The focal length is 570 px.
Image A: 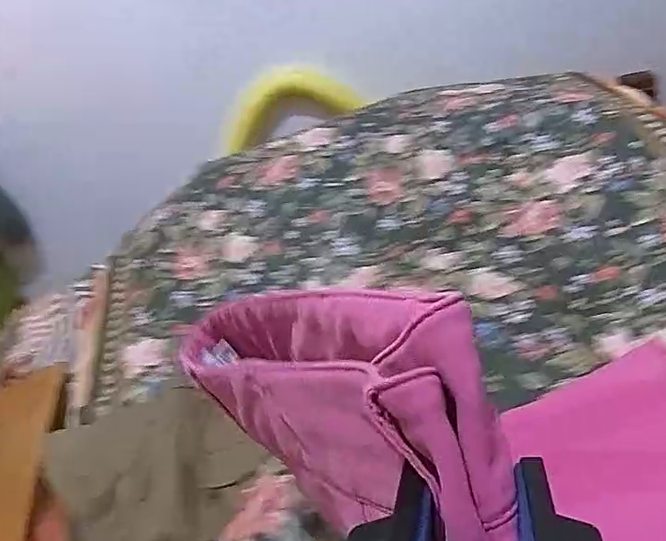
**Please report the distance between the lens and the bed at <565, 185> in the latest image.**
0.55m

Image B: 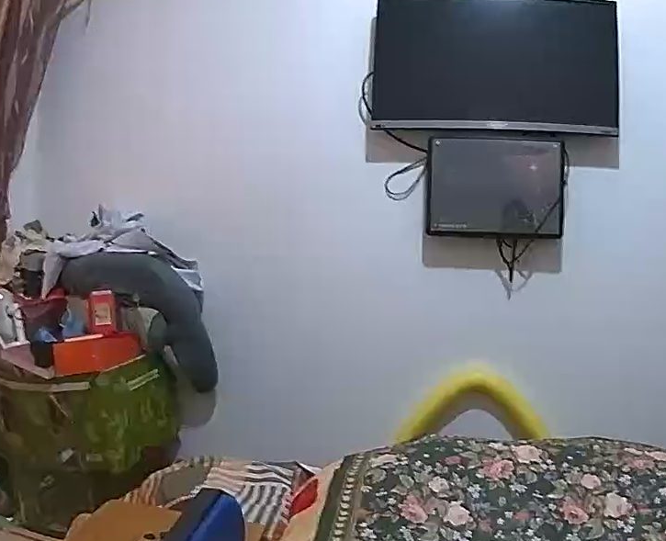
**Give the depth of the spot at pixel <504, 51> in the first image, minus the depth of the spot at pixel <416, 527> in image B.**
0.65m

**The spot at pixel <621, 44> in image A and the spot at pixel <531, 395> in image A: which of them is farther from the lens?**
the spot at pixel <621, 44> in image A

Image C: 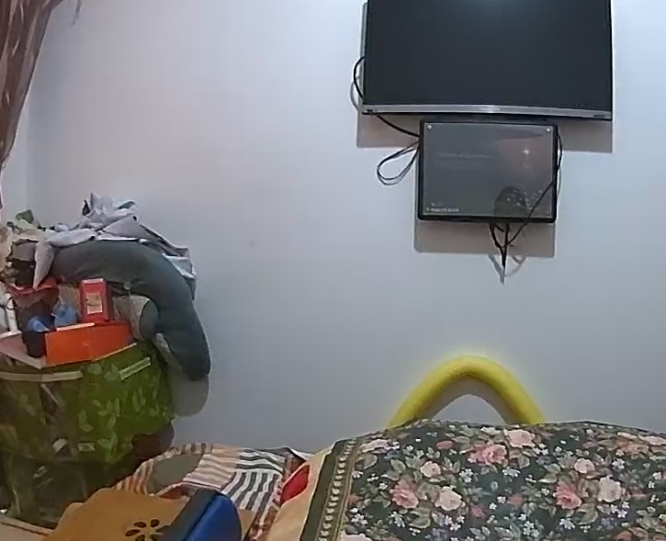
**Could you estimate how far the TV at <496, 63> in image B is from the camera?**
1.54m

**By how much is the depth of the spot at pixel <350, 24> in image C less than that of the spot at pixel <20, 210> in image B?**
0.31m

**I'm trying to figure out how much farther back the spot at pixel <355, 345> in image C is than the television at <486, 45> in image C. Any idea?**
0.24m

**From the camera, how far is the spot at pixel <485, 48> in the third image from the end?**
1.45m

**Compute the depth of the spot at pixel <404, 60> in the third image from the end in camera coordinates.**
1.46m

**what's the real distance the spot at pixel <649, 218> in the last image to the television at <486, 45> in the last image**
0.72m

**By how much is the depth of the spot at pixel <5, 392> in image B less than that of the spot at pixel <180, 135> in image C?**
0.30m

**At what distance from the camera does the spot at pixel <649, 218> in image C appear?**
1.51m

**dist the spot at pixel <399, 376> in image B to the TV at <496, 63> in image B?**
1.00m

